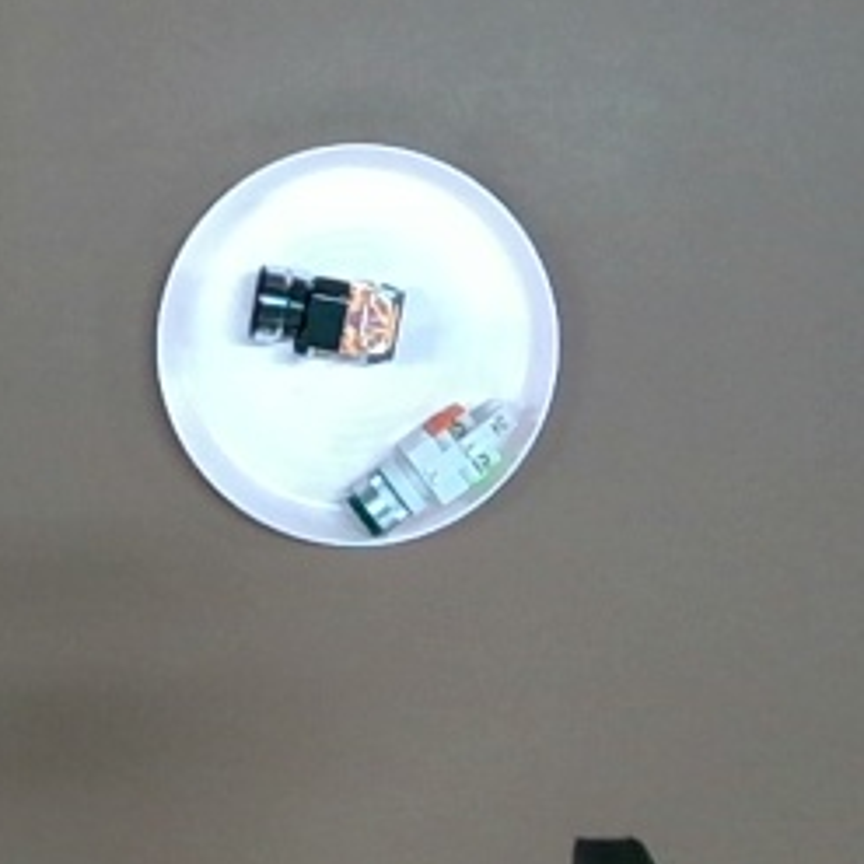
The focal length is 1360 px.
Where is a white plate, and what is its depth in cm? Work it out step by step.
Location: (309, 456)
Endpoints: (159, 344), (557, 344)
Size in pixels = 557 − 159 = 398 px
Physical size ≈ 18.4 cm
Distance = focal length × physical size / size in pixels = 1360 × 18.4 / 398 = 62.9 cm
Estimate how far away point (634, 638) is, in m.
0.647
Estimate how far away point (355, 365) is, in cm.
63.5
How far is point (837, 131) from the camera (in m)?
0.633
